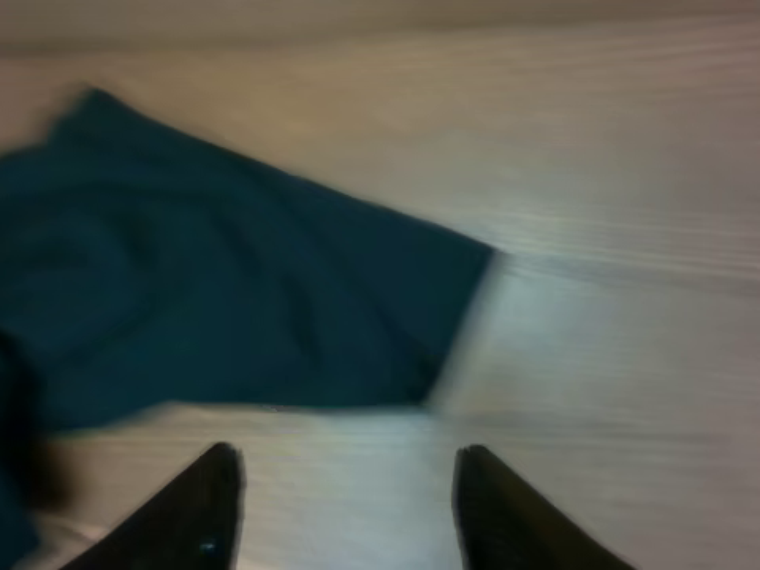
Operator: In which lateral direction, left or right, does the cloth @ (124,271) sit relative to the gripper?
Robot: left
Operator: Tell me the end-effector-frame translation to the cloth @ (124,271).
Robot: left: 17.1 centimetres, down: 8.2 centimetres, forward: 28.4 centimetres
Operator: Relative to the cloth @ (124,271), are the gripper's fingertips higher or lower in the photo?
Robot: lower
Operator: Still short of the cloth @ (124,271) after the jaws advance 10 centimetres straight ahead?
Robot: yes
